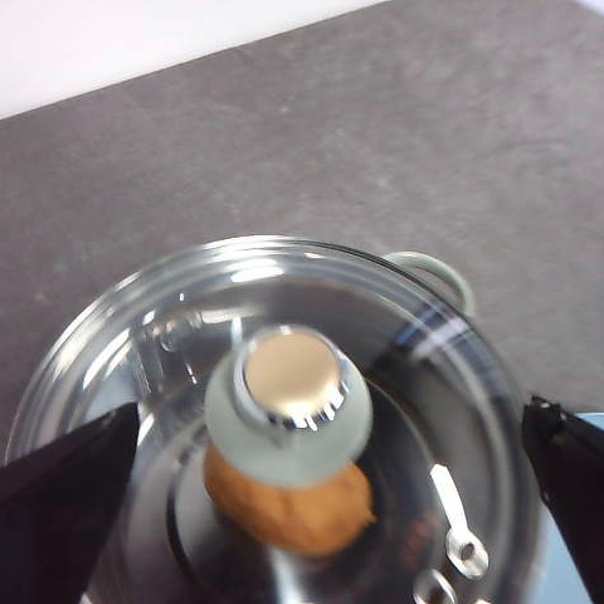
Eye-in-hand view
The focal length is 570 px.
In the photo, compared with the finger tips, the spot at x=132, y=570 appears lower.
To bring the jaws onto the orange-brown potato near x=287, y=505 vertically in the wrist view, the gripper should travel 12cm down.
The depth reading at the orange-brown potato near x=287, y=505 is 29cm.
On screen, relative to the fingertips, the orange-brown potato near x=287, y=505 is lower.
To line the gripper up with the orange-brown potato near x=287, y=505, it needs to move 2cm to the left.
